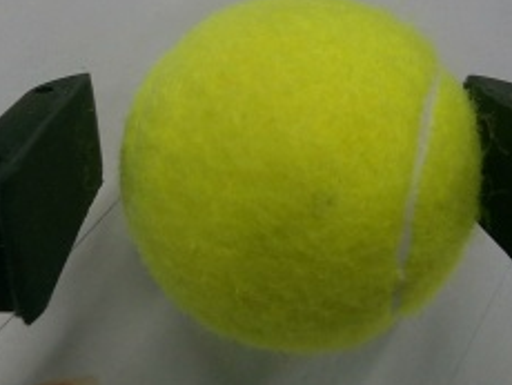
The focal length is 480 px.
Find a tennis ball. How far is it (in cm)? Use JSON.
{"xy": [301, 147], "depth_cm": 6.3}
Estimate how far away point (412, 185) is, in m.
0.068
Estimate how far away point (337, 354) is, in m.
0.115
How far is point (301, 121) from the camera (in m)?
0.064
